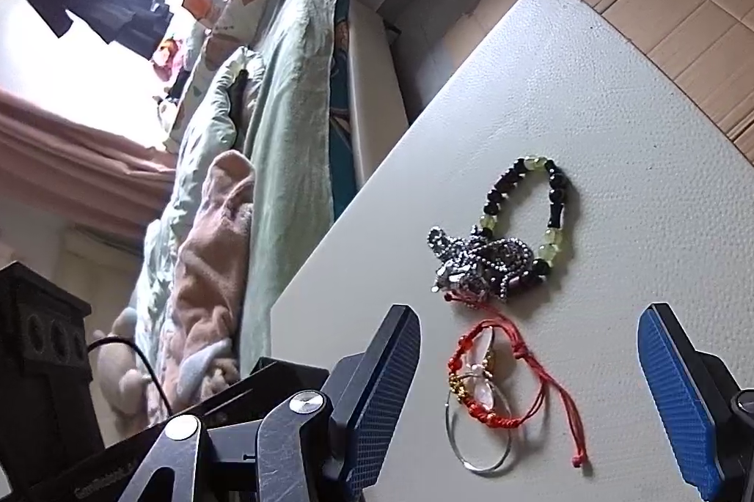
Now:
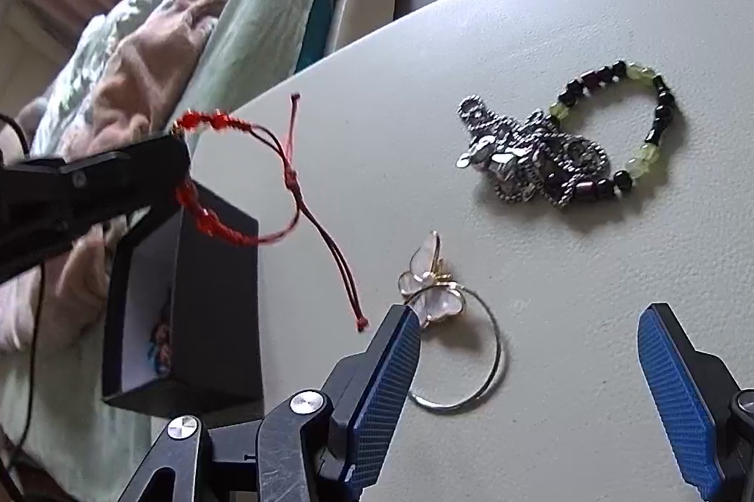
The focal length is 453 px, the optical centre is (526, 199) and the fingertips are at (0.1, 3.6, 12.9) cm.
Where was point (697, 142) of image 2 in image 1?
[592, 209]
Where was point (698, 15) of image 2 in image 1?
[575, 79]
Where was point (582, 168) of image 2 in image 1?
[511, 266]
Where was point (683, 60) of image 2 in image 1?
[572, 130]
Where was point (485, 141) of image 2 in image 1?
[445, 266]
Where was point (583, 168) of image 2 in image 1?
[512, 266]
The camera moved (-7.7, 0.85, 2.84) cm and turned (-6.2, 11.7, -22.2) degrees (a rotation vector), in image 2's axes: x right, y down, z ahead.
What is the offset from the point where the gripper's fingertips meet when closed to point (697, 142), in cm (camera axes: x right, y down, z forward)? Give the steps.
Same point in image 1: (592, 209)
Lens distortion: small
Without the rotation = (592, 209) rotated by (6.2, -11.7, 22.2) degrees = (502, 167)
Disparity in x = 502 - 697 = -195 px
Pixels from centre = 502 - 526 = -24 px
Depth = (focal length × move right - pixels from centre × move ahead) / disparity = (453 × (-7.7) - (-24) × 2.84) / (-195) = (-3488.1 - (-68.16)) / (-195) = -3419.94 / (-195) = 17.5 cm
Right of the camera ≈ 7.0 cm
Down from the camera ≈ -2.3 cm
Offset = (right, down, depth) - fingertips = (7.0, -2.3, 17.5) - (0.1, 3.6, 12.9) = (6.9, -5.9, 4.6) cm
If I closed now, would that point be between the fingertips? no
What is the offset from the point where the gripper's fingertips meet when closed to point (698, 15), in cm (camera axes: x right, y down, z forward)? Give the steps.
Same point in image 1: (575, 79)
Lens distortion: too large to triangulate
Estimated depth ≈ 19.3 cm
Right of the camera ≈ 8.3 cm
Down from the camera ≈ -8.9 cm
Offset = (right, down, depth) - fingertips = (8.3, -8.9, 19.3) - (0.1, 3.6, 12.9) = (8.2, -12.5, 6.4) cm
If I closed now, would that point be between the fingertips? no
